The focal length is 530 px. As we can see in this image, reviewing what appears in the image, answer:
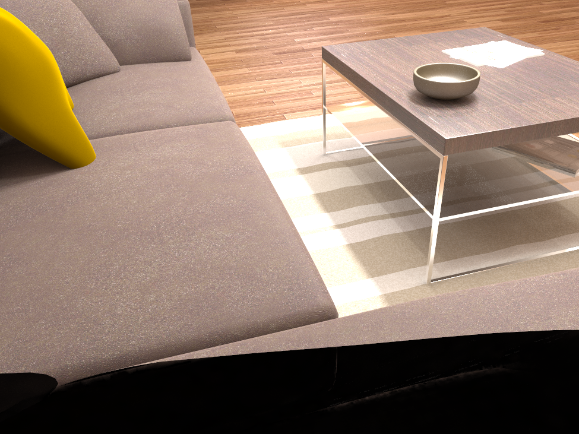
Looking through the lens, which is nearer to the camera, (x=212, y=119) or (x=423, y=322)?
(x=423, y=322)

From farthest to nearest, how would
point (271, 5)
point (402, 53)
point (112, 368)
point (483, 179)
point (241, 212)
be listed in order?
point (271, 5), point (402, 53), point (483, 179), point (241, 212), point (112, 368)

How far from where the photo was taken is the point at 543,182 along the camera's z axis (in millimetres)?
1875

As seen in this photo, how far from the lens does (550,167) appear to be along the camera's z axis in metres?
1.97

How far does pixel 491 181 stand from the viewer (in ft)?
6.21

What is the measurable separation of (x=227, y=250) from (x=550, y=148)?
60.9 inches

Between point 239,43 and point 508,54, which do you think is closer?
point 508,54

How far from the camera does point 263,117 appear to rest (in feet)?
10.6

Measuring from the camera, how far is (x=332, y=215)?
2238 millimetres

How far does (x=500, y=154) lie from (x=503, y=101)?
1.20 feet

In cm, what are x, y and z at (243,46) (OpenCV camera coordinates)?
(-40, -151, 464)

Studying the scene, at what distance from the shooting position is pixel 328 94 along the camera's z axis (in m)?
3.51

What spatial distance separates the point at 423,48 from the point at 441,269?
1029 millimetres

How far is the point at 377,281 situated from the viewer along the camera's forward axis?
1857 mm

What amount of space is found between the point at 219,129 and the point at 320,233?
2.18ft

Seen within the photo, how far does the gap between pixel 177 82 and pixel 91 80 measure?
340mm

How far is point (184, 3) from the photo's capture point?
251 cm

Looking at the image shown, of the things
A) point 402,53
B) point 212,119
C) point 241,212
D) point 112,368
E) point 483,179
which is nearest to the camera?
point 112,368

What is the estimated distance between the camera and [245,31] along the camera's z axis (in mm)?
5087

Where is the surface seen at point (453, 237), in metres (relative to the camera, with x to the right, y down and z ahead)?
(0.64, 0.08, 2.07)

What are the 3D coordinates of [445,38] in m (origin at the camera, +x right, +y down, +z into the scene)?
(0.73, -0.83, 2.46)

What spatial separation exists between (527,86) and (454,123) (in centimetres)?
45

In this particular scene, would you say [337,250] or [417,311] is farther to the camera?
[337,250]
